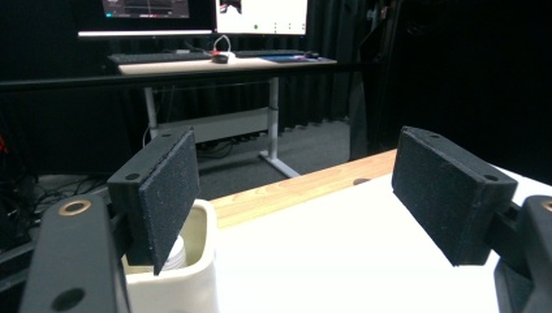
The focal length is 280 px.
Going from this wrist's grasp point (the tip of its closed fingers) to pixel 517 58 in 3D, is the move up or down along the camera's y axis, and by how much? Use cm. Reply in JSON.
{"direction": "up", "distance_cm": 32.2}

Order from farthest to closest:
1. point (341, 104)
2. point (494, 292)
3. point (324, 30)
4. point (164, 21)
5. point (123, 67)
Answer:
point (341, 104) > point (324, 30) > point (164, 21) > point (123, 67) > point (494, 292)

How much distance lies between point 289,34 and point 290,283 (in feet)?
5.636

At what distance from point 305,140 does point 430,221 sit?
7.483 ft

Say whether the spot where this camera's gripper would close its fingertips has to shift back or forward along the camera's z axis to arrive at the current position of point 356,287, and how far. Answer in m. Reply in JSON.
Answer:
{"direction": "forward", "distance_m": 0.177}

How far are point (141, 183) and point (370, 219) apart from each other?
364 millimetres

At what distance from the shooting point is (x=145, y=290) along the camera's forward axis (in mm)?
159

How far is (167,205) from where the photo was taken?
8.4cm

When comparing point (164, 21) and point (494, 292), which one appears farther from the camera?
point (164, 21)

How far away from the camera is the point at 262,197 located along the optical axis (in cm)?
46.3

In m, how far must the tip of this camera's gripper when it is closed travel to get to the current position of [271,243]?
0.260

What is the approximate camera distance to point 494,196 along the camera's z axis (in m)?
0.073

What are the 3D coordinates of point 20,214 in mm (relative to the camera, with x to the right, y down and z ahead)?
(-1213, 273, 1332)

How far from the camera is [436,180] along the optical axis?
0.089 metres

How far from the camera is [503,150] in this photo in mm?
995

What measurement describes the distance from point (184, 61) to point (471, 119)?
1245 millimetres

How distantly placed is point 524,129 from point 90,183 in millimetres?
2156

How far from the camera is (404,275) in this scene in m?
0.300

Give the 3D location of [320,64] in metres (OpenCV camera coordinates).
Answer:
(0.205, -0.420, 1.283)

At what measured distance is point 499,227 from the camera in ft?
0.239

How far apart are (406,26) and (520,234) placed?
1.503 m

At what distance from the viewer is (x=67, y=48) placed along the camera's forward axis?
1408 millimetres

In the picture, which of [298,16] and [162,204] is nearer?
[162,204]

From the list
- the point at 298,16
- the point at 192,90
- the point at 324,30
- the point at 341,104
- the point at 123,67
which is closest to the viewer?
the point at 123,67

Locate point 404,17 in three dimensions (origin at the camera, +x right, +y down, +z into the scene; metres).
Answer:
(0.592, -0.641, 1.292)

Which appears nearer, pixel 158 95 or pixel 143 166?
pixel 143 166

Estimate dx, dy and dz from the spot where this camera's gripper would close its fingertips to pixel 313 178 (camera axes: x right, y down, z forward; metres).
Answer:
(0.065, 0.043, 0.417)
